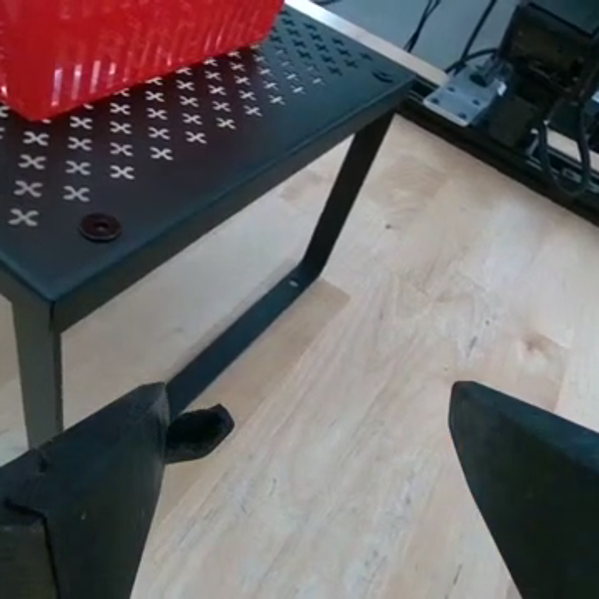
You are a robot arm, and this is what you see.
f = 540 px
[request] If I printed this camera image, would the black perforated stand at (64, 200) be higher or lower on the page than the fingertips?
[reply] higher
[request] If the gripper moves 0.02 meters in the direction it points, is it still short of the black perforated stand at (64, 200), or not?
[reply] yes
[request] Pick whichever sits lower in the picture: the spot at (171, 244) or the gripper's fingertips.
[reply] the gripper's fingertips
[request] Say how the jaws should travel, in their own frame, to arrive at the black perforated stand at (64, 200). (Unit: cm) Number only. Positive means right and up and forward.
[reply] -5.8, 3.5, 3.4
